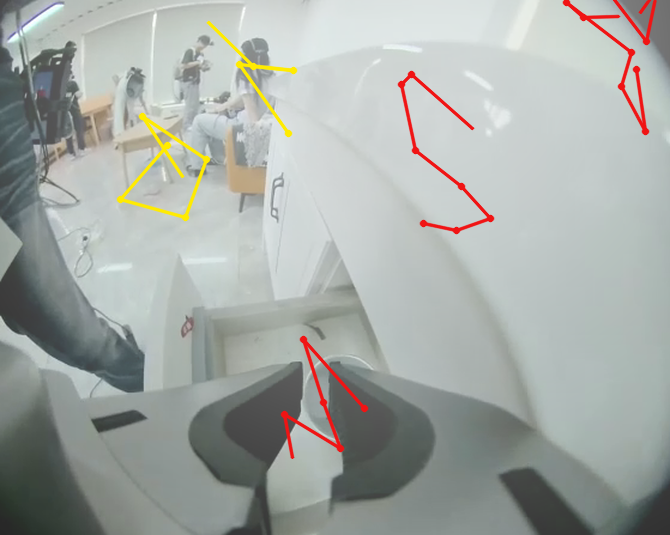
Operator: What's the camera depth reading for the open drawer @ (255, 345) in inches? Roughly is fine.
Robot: 8 inches
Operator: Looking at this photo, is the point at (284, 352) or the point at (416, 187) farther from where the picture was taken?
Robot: the point at (284, 352)
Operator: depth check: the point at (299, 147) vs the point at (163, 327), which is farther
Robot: the point at (299, 147)
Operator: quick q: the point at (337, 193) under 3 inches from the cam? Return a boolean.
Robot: false
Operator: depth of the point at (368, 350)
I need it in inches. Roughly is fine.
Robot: 10 inches
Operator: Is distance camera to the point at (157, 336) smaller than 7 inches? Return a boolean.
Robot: true
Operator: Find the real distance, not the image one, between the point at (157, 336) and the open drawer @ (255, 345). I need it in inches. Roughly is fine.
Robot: 6 inches
